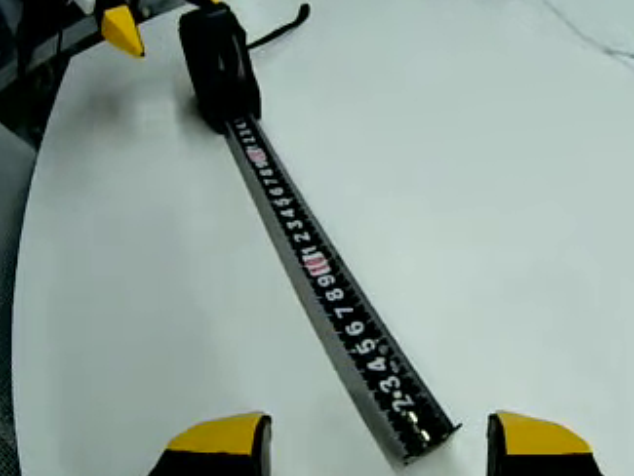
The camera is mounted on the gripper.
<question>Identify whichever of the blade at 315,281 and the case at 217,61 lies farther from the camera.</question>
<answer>The more distant is the case.</answer>
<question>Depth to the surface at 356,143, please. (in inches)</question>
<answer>About 10.8 in from the camera.</answer>
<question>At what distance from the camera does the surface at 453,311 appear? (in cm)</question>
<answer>About 19.1 cm.</answer>
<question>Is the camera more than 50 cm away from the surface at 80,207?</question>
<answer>no</answer>
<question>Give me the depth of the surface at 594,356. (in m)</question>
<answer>0.161 m, roughly.</answer>
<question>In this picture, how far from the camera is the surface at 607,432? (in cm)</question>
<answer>The depth is 13.8 cm.</answer>
